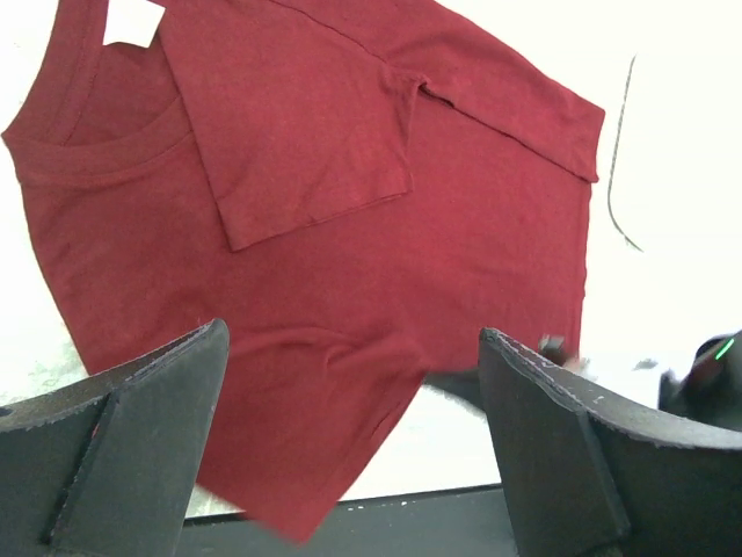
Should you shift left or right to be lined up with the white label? left
